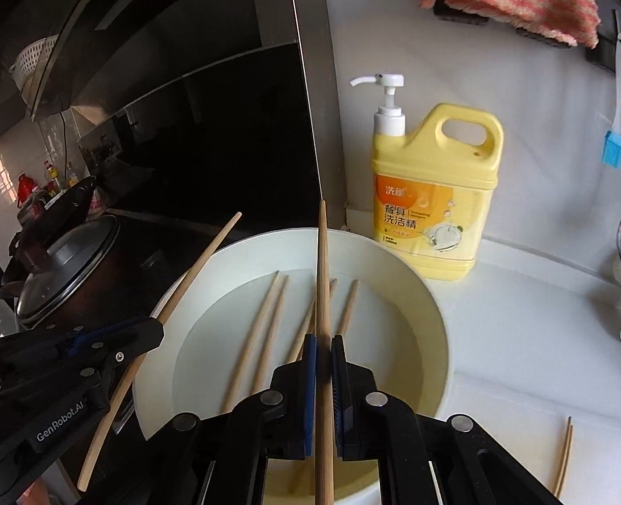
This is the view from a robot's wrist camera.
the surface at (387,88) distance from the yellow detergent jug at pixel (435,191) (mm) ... 118
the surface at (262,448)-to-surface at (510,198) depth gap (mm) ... 232
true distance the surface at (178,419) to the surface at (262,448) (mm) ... 26
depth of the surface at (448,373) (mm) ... 167
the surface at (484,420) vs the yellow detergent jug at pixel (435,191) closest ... surface at (484,420)
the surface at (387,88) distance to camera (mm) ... 233
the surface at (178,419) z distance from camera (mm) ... 62
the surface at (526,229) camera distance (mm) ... 297
